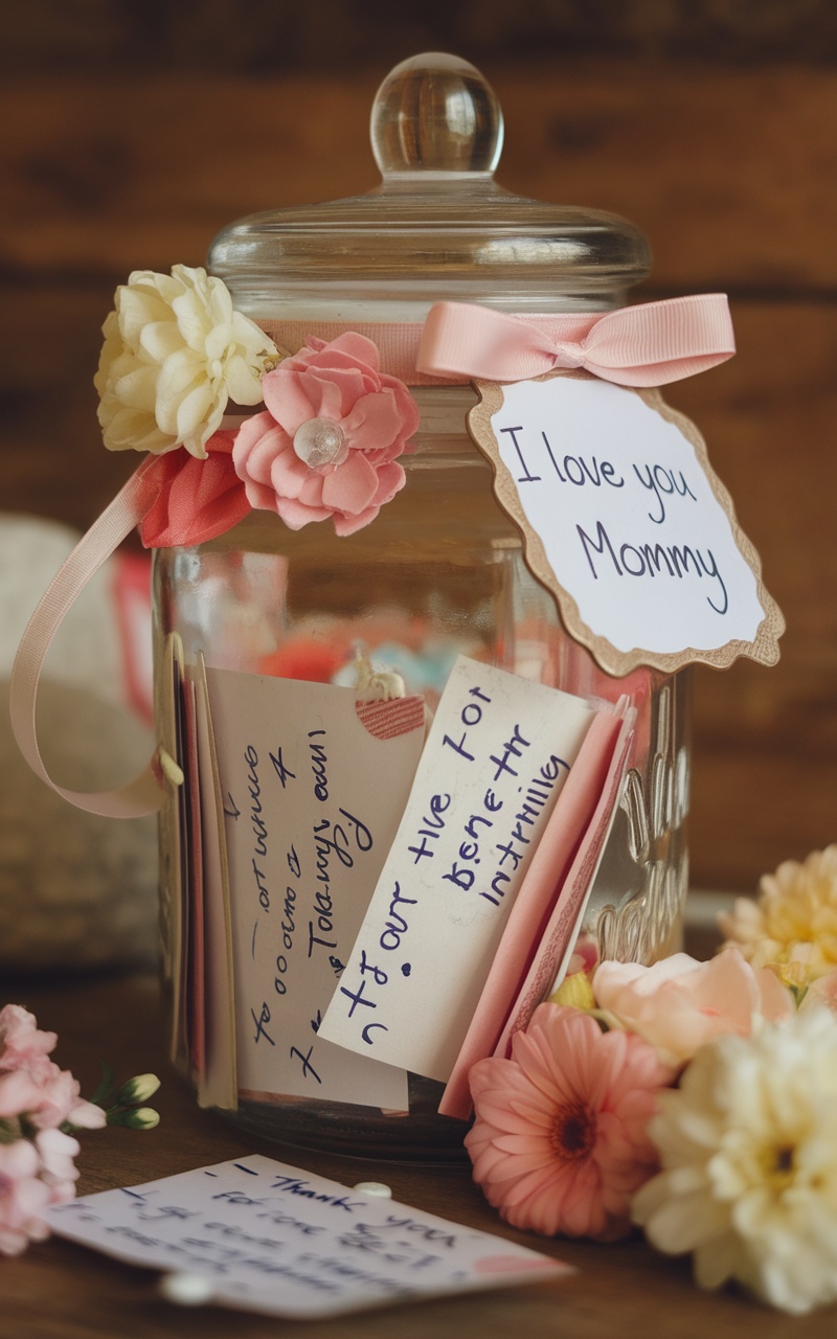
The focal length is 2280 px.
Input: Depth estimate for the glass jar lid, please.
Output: About 48 cm.
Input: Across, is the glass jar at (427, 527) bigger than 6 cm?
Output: yep
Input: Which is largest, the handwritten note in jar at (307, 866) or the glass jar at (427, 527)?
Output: bigger is the glass jar
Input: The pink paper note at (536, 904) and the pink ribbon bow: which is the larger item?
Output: I think the pink paper note.
